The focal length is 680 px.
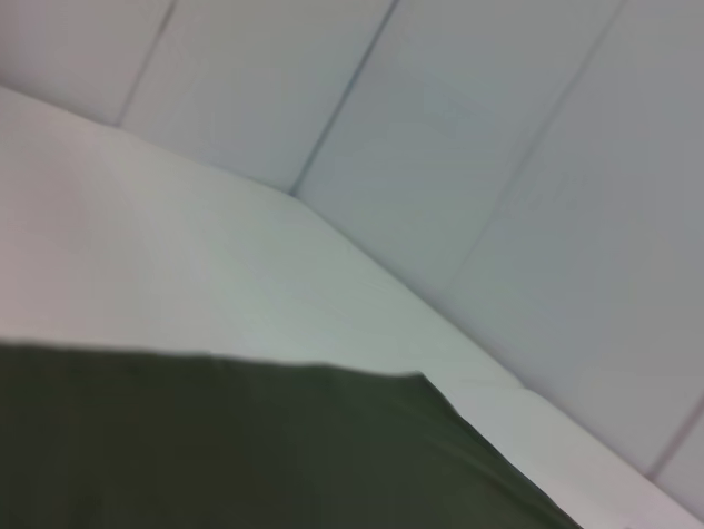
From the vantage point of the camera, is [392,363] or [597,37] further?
[597,37]

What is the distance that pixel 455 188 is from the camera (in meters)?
1.123

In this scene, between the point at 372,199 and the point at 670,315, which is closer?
the point at 670,315

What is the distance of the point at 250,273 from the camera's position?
29.24 inches

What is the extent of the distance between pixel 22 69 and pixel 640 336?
2.900ft

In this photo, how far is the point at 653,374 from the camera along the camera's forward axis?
0.883 m

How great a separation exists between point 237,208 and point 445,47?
18.82 inches

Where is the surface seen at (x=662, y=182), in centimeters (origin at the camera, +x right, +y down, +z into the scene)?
(41.5, -11.0, 92.1)

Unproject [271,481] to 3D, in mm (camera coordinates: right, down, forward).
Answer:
(-47, 126, 395)

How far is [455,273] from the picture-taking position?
1.100 m

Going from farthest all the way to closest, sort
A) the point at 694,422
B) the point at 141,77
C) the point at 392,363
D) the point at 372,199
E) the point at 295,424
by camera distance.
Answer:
the point at 372,199
the point at 141,77
the point at 694,422
the point at 392,363
the point at 295,424

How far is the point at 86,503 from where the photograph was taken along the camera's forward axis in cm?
30.1

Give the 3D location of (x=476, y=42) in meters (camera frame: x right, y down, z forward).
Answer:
(0.207, -0.369, 1.139)

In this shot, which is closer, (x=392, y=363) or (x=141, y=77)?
(x=392, y=363)

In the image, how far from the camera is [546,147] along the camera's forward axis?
1036mm

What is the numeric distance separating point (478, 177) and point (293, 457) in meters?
0.757

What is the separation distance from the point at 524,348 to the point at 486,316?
0.258 feet

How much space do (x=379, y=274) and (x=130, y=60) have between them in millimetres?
499

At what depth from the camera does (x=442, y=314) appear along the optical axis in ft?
3.613

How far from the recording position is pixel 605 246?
0.955 metres

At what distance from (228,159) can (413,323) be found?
1.536 feet

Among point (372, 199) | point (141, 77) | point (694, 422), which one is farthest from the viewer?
point (372, 199)

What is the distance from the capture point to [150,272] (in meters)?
0.589
